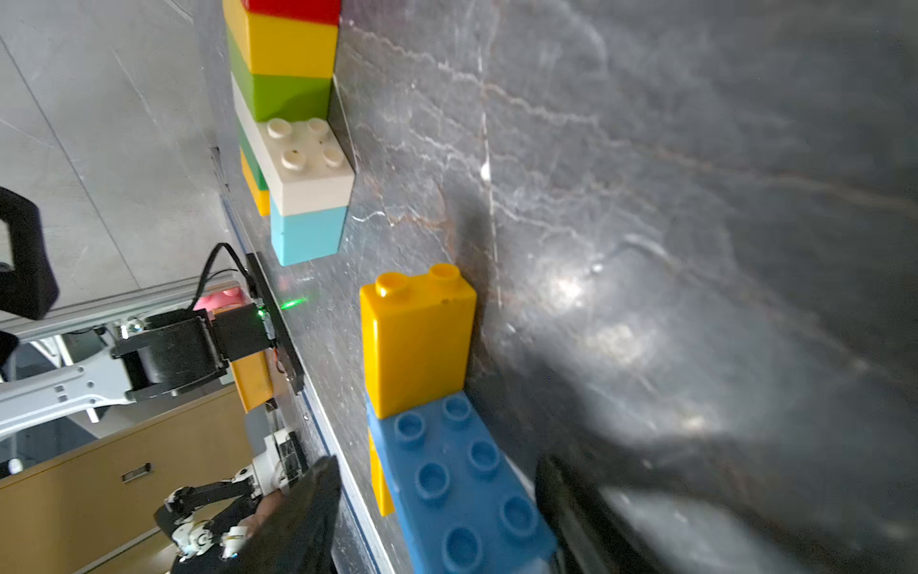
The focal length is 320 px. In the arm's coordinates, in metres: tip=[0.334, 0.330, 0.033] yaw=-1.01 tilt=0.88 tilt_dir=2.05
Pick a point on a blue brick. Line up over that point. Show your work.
Blue brick: pixel (477, 457)
Going straight down, the gripper lands at: (443, 470)
Offset right in the image ≈ 0.005 m
Offset up in the image ≈ 0.004 m
Image right, in the arm's axes = (cos(yaw), sin(yaw)) = (cos(-1.01), sin(-1.01)) = (0.532, -0.847)
Image up, in the arm's axes = (-sin(yaw), cos(yaw)) = (0.847, 0.532)
Move = offset right × image right + offset up × image up = 0.005 × (0.532, -0.847) + 0.004 × (0.847, 0.532) = (0.006, -0.002) m
Goal = tip + move = (0.334, 0.330) + (0.006, -0.002) = (0.340, 0.328) m
Distance to move = √(0.006² + (-0.002)²) = 0.006 m
Lined up to begin with (within 0.02 m)? 0.006 < 0.02, so yes
